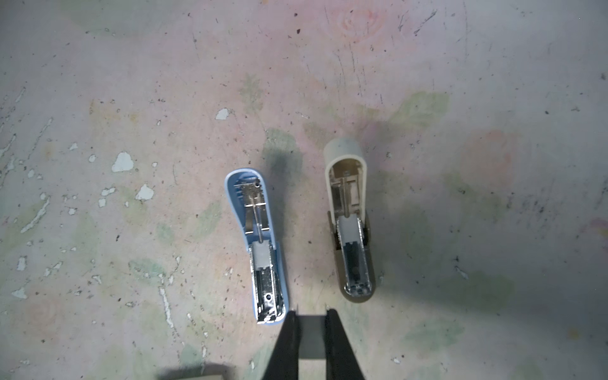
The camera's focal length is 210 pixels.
is the camera less than 110 mm away from the blue stapler seen at (260,250)
no
is the camera less than 110 mm away from the spot at (91,204)
no
is the camera less than 70 mm away from the spot at (299,269)
no
